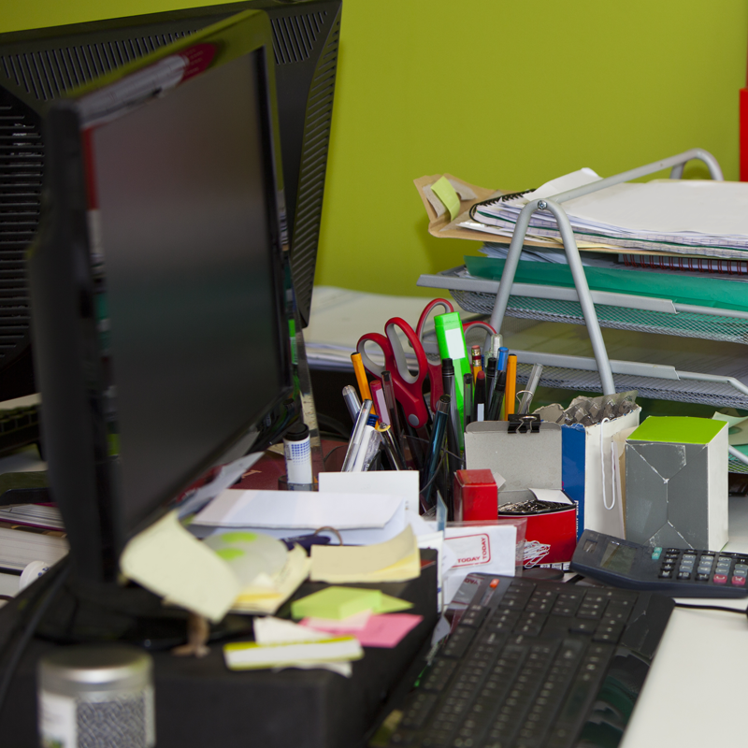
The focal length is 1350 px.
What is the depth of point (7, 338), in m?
1.380
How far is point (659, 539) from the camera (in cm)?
129.6
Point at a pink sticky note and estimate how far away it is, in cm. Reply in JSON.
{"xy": [381, 629], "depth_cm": 98.2}
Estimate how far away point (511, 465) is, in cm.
132.1
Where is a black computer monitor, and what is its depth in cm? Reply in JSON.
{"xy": [160, 282], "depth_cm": 99.4}
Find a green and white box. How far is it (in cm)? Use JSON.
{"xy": [677, 483], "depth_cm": 127.7}
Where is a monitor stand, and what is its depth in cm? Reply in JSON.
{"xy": [120, 615], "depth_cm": 97.0}
